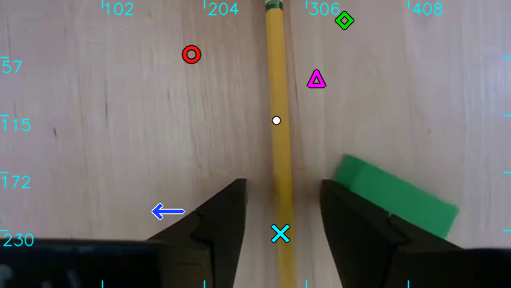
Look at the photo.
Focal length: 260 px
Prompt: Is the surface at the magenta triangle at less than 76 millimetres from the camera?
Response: No.

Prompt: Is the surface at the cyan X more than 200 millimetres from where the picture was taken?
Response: No.

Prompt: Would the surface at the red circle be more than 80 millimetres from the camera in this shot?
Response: Yes.

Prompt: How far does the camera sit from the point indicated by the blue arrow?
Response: 106 millimetres.

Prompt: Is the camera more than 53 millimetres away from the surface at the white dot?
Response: Yes.

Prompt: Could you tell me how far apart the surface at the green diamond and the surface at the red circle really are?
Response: 63 millimetres.

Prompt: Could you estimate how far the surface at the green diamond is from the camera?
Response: 103 millimetres.

